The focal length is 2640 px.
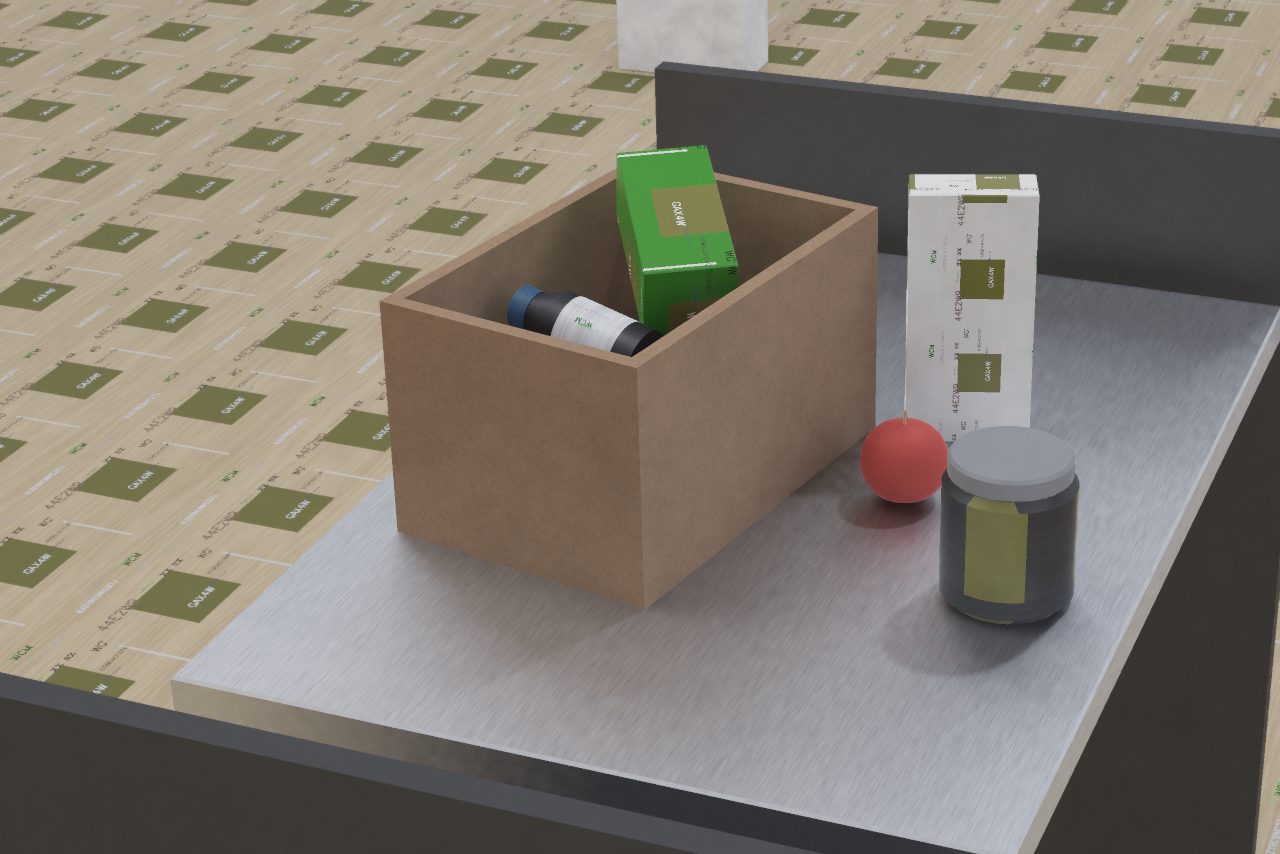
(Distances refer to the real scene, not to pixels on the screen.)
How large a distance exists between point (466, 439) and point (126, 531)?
1781 millimetres

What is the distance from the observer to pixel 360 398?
3.733 meters

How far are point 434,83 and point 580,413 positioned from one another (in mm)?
3362

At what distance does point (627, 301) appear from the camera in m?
1.940

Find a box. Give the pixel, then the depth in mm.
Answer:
(673, 234), 1764 mm

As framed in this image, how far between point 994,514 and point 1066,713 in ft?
0.434

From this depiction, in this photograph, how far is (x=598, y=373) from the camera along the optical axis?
1624 millimetres

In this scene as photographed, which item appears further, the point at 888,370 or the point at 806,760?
the point at 888,370

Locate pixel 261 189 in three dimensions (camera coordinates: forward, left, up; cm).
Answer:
(446.8, 64.0, 40.1)

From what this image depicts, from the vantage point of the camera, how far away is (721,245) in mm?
1757

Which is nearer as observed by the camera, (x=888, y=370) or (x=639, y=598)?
(x=639, y=598)

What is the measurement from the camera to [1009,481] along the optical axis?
1.607m

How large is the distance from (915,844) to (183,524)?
6.876 feet

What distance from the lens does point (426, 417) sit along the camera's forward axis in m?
1.724

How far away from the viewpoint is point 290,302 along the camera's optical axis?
4041 millimetres

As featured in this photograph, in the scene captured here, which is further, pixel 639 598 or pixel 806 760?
pixel 639 598

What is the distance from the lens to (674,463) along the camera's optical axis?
167.0 centimetres

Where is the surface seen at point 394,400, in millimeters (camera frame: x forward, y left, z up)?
(1734, 161, 17)
